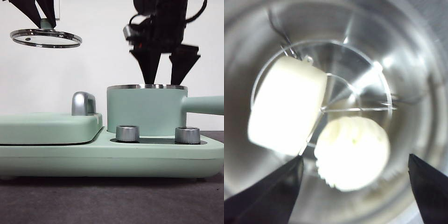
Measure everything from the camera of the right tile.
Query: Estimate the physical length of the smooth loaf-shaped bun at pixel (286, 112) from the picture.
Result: Roughly 2.5 inches.
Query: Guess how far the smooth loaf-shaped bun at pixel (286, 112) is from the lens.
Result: Roughly 5.2 inches.
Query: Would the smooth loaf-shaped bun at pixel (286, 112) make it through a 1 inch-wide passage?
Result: No.
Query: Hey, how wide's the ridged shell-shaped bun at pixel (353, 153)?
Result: Roughly 2.1 inches.
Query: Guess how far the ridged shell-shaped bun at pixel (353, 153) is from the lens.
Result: Roughly 5.4 inches.
